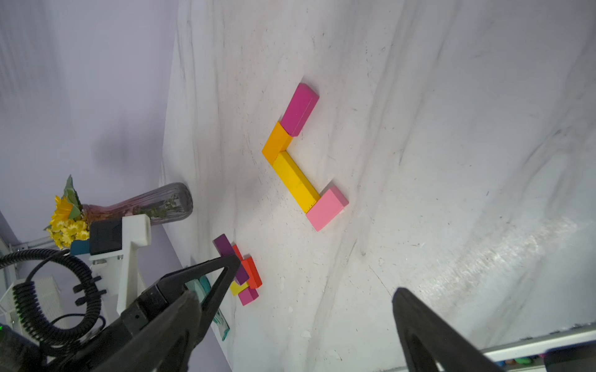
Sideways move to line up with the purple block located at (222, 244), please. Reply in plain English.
In the left-right direction, the purple block located at (222, 244) is displaced from the claw by 8.9 cm left.
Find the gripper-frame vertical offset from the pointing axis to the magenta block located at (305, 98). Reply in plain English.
In the tool frame, the vertical correction needed to align with the magenta block located at (305, 98) is 5.8 cm up.
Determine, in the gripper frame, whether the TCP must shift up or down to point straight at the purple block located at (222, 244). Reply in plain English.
To aim directly at the purple block located at (222, 244), the end effector must shift, in its own frame, down.
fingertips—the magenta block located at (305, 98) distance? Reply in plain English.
The magenta block located at (305, 98) sits 22.6 cm from the gripper's fingertips.
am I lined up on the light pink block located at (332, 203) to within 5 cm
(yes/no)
No
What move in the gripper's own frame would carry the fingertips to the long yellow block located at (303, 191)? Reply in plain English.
Measured from the fingertips in gripper coordinates, the long yellow block located at (303, 191) lies 1.1 cm right, 5.6 cm down and 19.9 cm forward.
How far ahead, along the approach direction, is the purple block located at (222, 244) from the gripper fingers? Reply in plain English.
The along-axis distance from the fingertips to the purple block located at (222, 244) works out to 13.2 cm.
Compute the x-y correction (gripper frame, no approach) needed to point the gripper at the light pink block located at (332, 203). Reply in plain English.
In the end effector's frame, pointing the fingers straight at the light pink block located at (332, 203) calls for a shift of 4.7 cm right and 5.6 cm down.
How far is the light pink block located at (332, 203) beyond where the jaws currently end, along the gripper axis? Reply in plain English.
Along where the gripper points, the separation between its tips and the light pink block located at (332, 203) is 16.8 cm.
